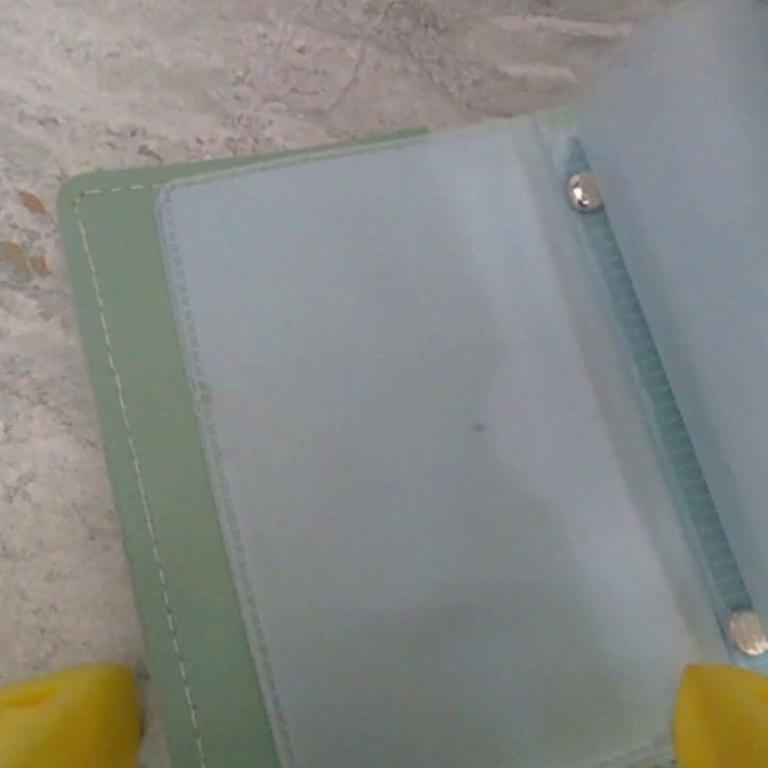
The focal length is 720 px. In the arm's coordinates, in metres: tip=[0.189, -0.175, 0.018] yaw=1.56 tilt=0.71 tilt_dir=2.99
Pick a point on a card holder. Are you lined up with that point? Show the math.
Card holder: pixel (403, 472)
Spot straight below the gripper: (398, 700)
Error right in the picture ~ 0.000 m
Error up in the picture ~ 0.032 m
Picture right, in the arm's axes = (cos(yaw), sin(yaw)) = (cos(1.56), sin(1.56)) = (0.011, 1.000)
Picture up, in the arm's axes = (-sin(yaw), cos(yaw)) = (-1.000, 0.011)
Move = error right * picture right + error up * picture up = 0.000 * (0.011, 1.000) + 0.032 * (-1.000, 0.011) = (-0.032, 0.000) m
Target = tip + move = (0.189, -0.175) + (-0.032, 0.000) = (0.157, -0.175) m
Distance to move = sqrt((-0.032)**2 + 0.000**2) = 0.032 m
Lined up (within 0.02 m)? 0.032 >= 0.02, so no
